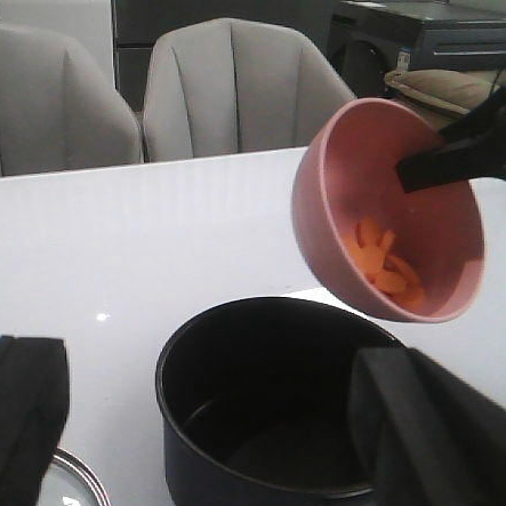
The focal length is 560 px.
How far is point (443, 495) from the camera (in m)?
0.08
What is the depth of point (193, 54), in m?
1.15
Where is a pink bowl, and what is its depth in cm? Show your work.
Pixel: (347, 182)
Opposite edges: (388, 101), (388, 319)
Span in the image = 319 - 101 = 218 px
Real span ~ 12.9 cm
Depth = focal length * real span / span in the image = 560 * 12.9 / 218 = 33.1 cm
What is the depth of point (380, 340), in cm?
38.4
